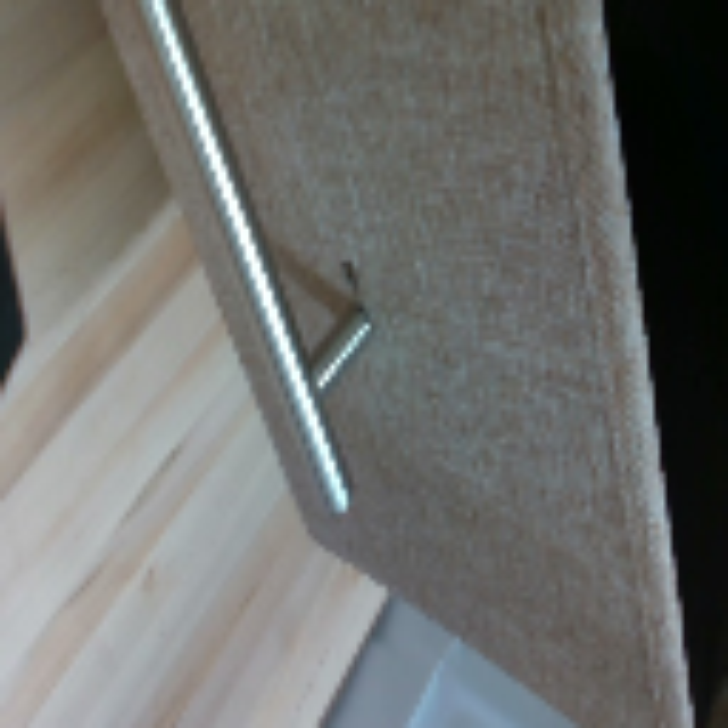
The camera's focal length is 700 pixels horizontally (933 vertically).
Guess how far the point at [344, 122] is from the lens. -> Depth: 191 millimeters.
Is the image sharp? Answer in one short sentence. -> No, the image is blurry and low in detail.
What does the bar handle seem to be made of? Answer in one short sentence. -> It seems to be made of shiny metal.
Compute the depth of the silver handle seen at [253, 253] in camera coordinates. -> The camera is 198 millimeters from the silver handle seen at [253, 253].
If I'm looking through this camera, how far away is the point at [423, 93]? -> Its depth is about 165 millimeters.
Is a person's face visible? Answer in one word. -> No
